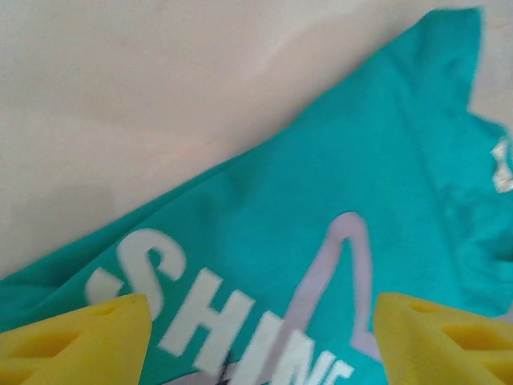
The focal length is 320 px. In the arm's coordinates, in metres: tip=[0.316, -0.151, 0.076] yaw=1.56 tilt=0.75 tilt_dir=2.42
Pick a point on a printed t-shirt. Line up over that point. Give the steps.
Printed t-shirt: at (321, 185)
Where the gripper would land: (194, 279)
Error right in the image ≈ 0.055 m
Error up in the image ≈ 0.043 m
Image right, in the arm's axes = (cos(yaw), sin(yaw)) = (cos(1.56), sin(1.56)) = (0.011, 1.000)
Image up, in the arm's axes = (-sin(yaw), cos(yaw)) = (-1.000, 0.011)
Move = error right × image right + error up × image up = 0.055 × (0.011, 1.000) + 0.043 × (-1.000, 0.011) = (-0.042, 0.055) m
Target = tip + move = (0.316, -0.151) + (-0.042, 0.055) = (0.274, -0.096) m
Length of the move = √((-0.042)² + 0.055²) = 0.069 m
Already lined up (within 0.02 m)? 0.069 ≥ 0.02, so no
